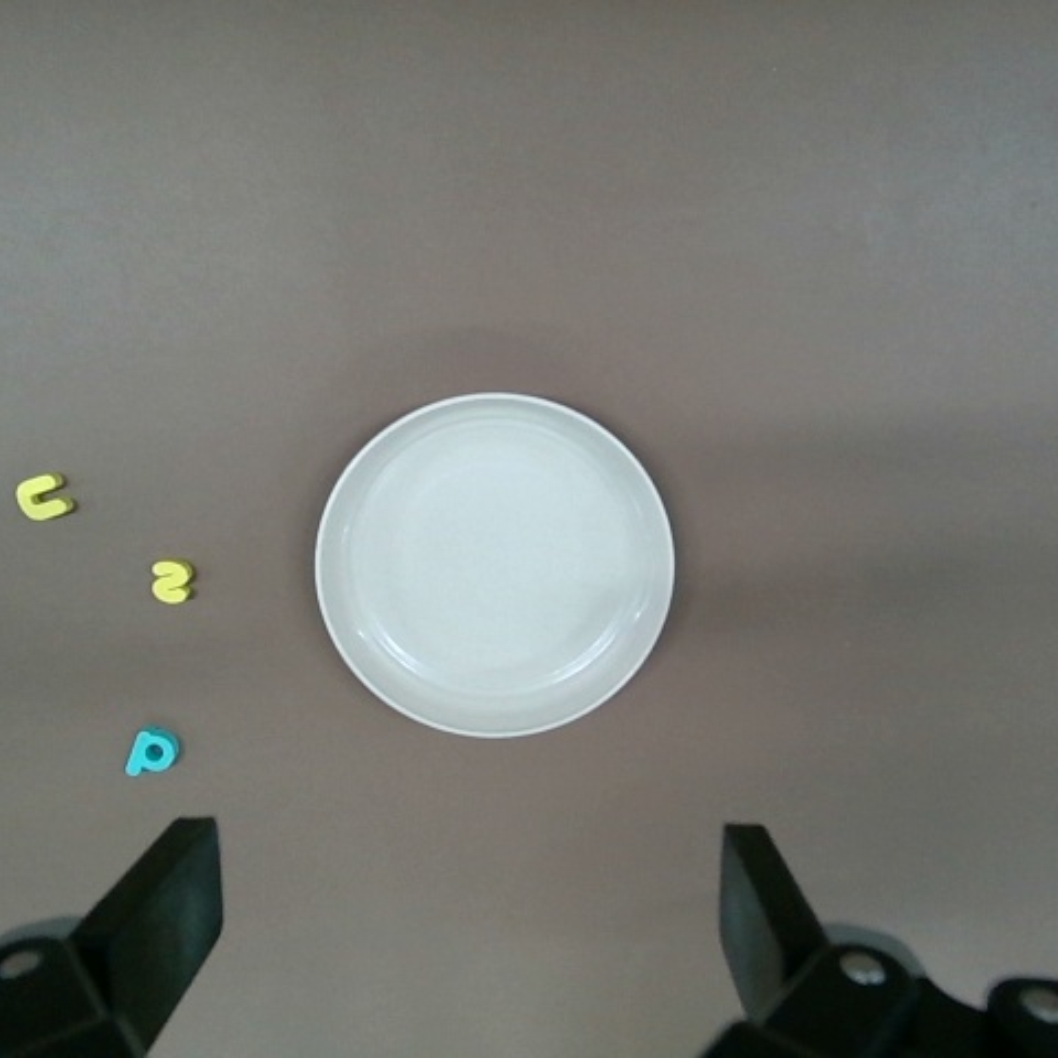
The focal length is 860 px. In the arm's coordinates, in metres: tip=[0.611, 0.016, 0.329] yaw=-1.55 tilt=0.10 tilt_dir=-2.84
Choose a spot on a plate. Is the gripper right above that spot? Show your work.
Plate: at (497, 556)
Where the gripper would land: (492, 513)
Gap right in the image ~ 0.002 m
Gap up in the image ~ -0.025 m
Image right, in the arm's axes = (cos(yaw), sin(yaw)) = (cos(-1.55), sin(-1.55)) = (0.021, -1.000)
Image up, in the arm's axes = (-sin(yaw), cos(yaw)) = (1.000, 0.021)
Move = gap right * image right + gap up * image up = 0.002 * (0.021, -1.000) + (-0.025) * (1.000, 0.021) = (-0.025, -0.003) m
New position = tip + move = (0.611, 0.016) + (-0.025, -0.003) = (0.586, 0.013) m
Length of the move = sqrt((-0.025)**2 + (-0.003)**2) = 0.025 m
Lined up (within 0.02 m)? 0.025 >= 0.02, so no
